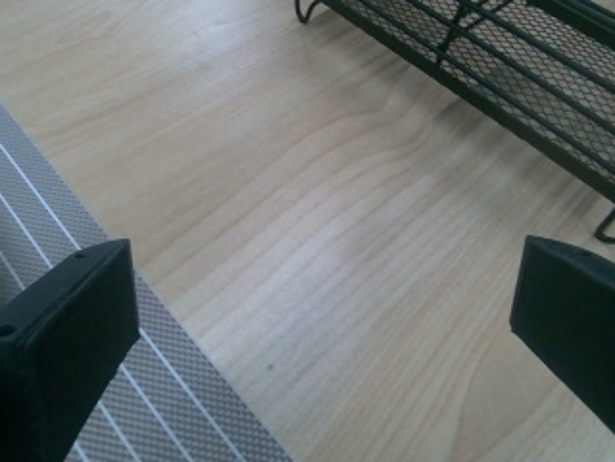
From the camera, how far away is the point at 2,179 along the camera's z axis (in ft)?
0.60

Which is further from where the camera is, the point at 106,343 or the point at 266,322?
the point at 266,322

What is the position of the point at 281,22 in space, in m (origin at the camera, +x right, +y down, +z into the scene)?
(-0.016, -0.124, 0.246)

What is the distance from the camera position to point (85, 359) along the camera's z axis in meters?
0.07

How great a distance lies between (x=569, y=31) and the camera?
0.832 feet

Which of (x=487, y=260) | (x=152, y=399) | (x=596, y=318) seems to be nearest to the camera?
(x=596, y=318)

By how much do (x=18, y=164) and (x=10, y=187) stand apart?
1.3cm

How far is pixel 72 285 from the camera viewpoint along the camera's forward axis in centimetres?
6.9

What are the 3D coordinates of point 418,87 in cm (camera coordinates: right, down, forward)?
(5.8, -7.6, 22.5)

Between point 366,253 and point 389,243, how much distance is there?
0.01m

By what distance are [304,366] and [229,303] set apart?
0.04 metres

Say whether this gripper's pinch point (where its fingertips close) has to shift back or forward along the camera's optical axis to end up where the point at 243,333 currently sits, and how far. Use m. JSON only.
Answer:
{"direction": "forward", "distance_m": 0.044}

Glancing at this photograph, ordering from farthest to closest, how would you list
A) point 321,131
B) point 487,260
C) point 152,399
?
1. point 321,131
2. point 487,260
3. point 152,399

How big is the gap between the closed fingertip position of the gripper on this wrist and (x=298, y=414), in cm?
6.5

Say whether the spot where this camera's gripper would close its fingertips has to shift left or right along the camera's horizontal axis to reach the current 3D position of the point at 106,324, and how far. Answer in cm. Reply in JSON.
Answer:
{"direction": "left", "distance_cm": 4.1}

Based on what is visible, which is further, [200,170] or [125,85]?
[125,85]

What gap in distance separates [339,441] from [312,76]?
176 mm

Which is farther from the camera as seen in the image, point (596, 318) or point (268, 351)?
point (268, 351)

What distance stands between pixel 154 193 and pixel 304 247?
0.07m

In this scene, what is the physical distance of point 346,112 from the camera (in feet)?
0.70

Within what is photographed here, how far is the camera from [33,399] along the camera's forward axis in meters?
0.06

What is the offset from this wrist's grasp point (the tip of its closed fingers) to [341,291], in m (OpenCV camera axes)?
(0.011, 0.017, 0.054)

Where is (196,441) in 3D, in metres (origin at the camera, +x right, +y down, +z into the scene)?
(-0.038, 0.071, 0.139)

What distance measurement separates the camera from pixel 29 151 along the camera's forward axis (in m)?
0.19

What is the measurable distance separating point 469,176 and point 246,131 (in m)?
0.11

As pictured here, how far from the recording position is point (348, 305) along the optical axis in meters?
0.17

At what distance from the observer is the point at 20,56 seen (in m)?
0.22
